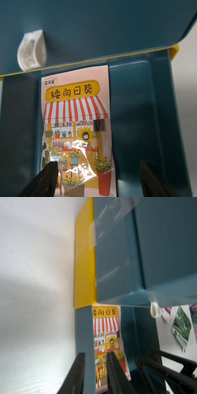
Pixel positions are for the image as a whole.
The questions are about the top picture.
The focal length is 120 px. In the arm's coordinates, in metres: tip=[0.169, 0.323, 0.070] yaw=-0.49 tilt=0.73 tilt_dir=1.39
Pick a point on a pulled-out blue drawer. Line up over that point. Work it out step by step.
Pulled-out blue drawer: pixel (142, 124)
Going straight down, the gripper lands at: (109, 153)
Gap right in the image ≈ 0.043 m
Gap up in the image ≈ 0.036 m
Image right, in the arm's axes = (cos(yaw), sin(yaw)) = (cos(-0.49), sin(-0.49)) = (0.882, -0.471)
Image up, in the arm's axes = (-sin(yaw), cos(yaw)) = (0.471, 0.882)
Move = gap right * image right + gap up * image up = 0.043 * (0.882, -0.471) + 0.036 * (0.471, 0.882) = (0.055, 0.011) m
New position = tip + move = (0.169, 0.323) + (0.055, 0.011) = (0.224, 0.334) m
Distance to move = sqrt(0.055^2 + 0.011^2) = 0.056 m
Lined up already (within 0.02 m)? 0.056 >= 0.02, so no
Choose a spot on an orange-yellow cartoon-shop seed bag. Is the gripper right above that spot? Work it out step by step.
Orange-yellow cartoon-shop seed bag: pixel (76, 124)
Going straight down, the gripper lands at: (109, 153)
Gap right in the image ≈ -0.047 m
Gap up in the image ≈ 0.036 m
Image right, in the arm's axes = (cos(yaw), sin(yaw)) = (cos(-0.49), sin(-0.49)) = (0.882, -0.471)
Image up, in the arm's axes = (-sin(yaw), cos(yaw)) = (0.471, 0.882)
Move = gap right * image right + gap up * image up = -0.047 * (0.882, -0.471) + 0.036 * (0.471, 0.882) = (-0.024, 0.054) m
New position = tip + move = (0.169, 0.323) + (-0.024, 0.054) = (0.145, 0.377) m
Distance to move = sqrt((-0.024)^2 + 0.054^2) = 0.059 m
Lined up (within 0.02 m)? 0.059 >= 0.02, so no
